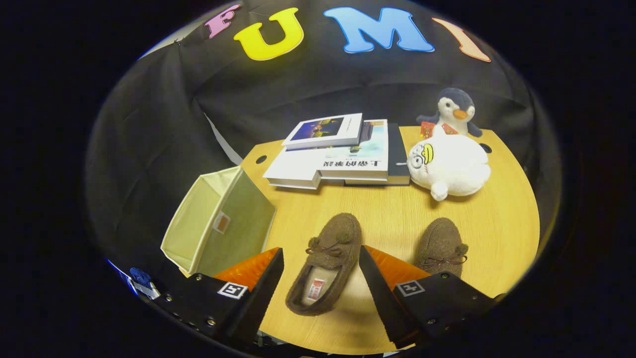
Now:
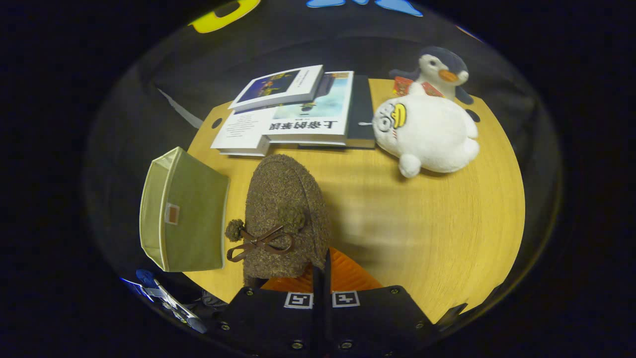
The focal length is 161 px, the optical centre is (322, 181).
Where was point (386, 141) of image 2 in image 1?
[419, 176]
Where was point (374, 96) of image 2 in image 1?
[405, 141]
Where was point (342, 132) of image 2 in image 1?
[385, 169]
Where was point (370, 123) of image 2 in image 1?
[405, 163]
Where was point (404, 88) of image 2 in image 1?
[429, 132]
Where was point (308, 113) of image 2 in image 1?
[356, 154]
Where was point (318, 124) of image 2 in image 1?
[366, 163]
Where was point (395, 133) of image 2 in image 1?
[426, 168]
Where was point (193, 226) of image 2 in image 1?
[236, 241]
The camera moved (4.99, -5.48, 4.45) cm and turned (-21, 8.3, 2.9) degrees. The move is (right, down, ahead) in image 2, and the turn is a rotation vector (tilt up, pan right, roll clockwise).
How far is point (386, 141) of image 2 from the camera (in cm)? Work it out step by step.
Same point in image 1: (419, 176)
Lens distortion: too large to triangulate
Estimated depth: about 24.8 cm
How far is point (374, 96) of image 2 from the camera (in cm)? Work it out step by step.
Same point in image 1: (405, 141)
Lens distortion: too large to triangulate
Estimated depth: about 35.4 cm
